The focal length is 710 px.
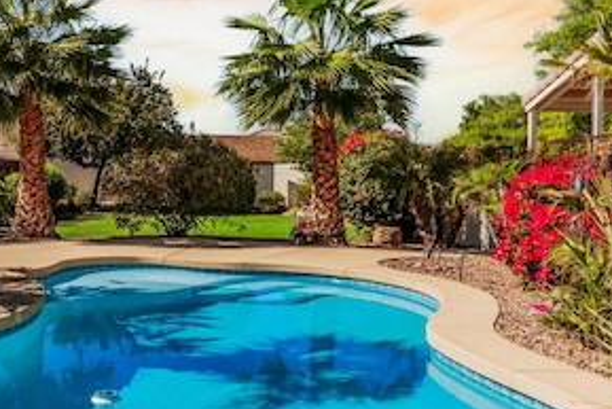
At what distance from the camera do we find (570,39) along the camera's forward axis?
36916mm

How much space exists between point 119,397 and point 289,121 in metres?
11.8

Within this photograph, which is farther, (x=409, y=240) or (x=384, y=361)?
(x=409, y=240)

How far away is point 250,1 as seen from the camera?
64.4ft

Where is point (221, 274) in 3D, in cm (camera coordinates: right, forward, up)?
(-193, 1585, -158)

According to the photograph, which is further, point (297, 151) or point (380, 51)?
point (297, 151)

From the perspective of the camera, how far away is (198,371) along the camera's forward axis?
30.4 feet

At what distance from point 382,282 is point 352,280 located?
66cm

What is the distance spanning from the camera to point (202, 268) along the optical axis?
16009 millimetres

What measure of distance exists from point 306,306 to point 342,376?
13.6ft

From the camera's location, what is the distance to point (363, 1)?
18.5 meters

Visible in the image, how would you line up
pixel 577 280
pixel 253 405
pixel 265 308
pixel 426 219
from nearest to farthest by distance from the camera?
pixel 253 405
pixel 577 280
pixel 265 308
pixel 426 219

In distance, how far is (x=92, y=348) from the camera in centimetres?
1041

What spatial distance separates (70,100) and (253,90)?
482 cm

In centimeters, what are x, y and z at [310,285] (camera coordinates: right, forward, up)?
(4, 1499, -169)

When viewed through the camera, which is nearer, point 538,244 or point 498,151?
point 538,244

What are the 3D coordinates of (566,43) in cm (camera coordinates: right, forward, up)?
(1232, 3732, 775)

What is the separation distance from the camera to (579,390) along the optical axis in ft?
24.2

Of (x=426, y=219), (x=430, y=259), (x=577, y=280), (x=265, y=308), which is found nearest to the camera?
(x=577, y=280)

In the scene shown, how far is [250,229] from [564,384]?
16.7 m

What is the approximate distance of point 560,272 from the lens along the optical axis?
434 inches

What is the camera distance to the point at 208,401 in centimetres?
815

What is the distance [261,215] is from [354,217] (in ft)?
33.4
